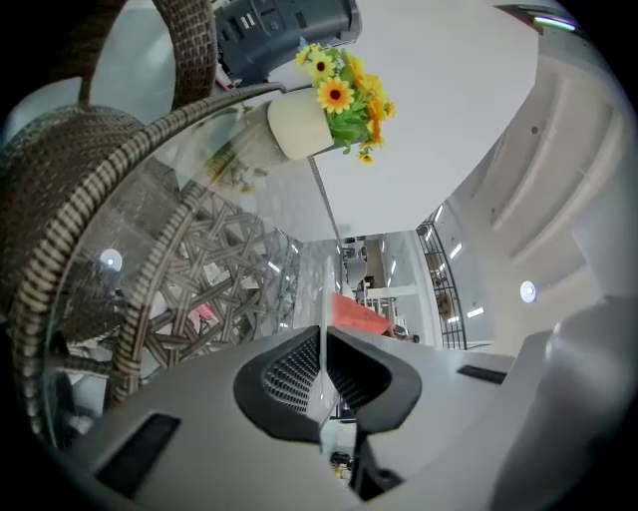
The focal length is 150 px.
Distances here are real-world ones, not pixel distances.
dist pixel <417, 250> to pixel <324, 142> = 16.9 feet.
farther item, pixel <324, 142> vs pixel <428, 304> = Pixel <428, 304>.
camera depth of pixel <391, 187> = 7.1 feet.
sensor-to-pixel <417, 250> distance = 14.2 feet.
